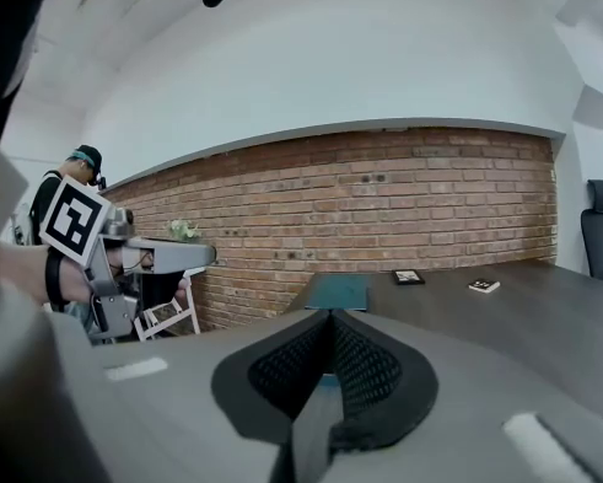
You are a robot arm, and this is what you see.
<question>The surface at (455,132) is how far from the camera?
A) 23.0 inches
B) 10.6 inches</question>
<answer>A</answer>
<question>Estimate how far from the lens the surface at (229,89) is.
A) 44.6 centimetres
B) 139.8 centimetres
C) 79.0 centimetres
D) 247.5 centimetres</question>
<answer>C</answer>
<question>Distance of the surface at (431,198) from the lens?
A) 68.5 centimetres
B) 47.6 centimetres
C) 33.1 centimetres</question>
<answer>A</answer>
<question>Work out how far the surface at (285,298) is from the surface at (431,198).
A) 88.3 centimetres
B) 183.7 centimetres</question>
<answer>A</answer>
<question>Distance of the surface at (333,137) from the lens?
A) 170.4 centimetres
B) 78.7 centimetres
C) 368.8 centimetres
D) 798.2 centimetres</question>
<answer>B</answer>
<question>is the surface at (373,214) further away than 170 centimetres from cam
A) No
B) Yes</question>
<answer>A</answer>
